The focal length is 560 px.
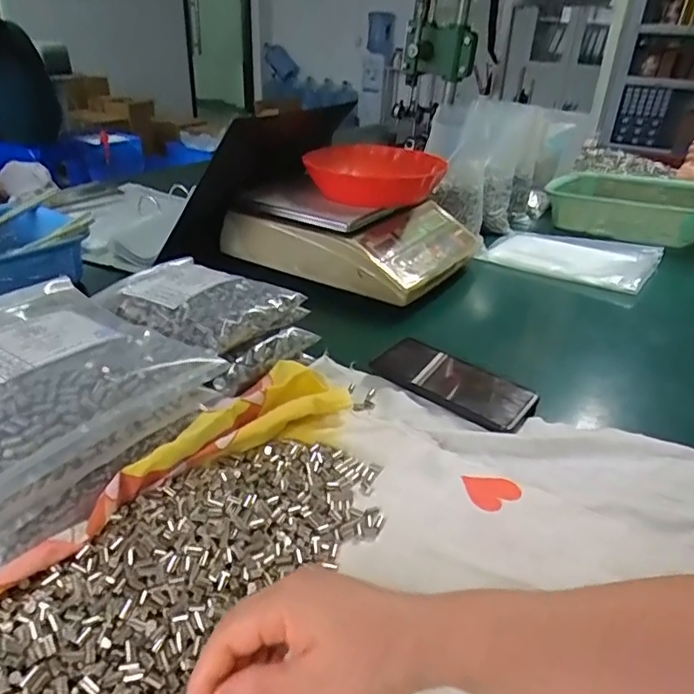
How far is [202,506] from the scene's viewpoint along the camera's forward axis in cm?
39.8

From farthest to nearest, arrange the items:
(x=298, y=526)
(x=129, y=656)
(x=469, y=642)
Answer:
(x=298, y=526)
(x=129, y=656)
(x=469, y=642)

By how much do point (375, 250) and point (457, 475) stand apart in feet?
1.183

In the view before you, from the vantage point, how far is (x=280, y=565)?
37.5 cm

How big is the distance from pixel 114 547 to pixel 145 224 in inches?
26.73

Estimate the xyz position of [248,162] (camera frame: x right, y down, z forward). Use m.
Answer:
(-0.136, -0.253, 0.763)

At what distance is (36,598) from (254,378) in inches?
9.64

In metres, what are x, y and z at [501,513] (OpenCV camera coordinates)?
(0.120, 0.129, 0.431)

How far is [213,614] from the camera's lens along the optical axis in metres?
0.336

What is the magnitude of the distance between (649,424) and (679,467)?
63mm

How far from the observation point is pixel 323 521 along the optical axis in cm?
41.1

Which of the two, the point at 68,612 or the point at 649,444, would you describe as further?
the point at 649,444

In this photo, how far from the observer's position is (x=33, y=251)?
0.702 meters

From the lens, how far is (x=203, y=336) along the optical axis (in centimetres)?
48.4

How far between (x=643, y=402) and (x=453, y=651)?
0.408 meters

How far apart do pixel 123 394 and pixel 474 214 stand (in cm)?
73.3

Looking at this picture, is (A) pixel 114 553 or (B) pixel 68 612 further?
(A) pixel 114 553

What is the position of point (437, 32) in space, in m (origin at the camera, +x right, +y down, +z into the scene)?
(0.225, -0.785, 1.390)

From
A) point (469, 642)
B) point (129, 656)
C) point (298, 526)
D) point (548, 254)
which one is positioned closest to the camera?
point (469, 642)

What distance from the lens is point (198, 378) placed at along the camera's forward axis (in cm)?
43.0

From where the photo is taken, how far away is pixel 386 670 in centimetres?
25.6

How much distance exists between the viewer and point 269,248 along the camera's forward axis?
0.799 metres
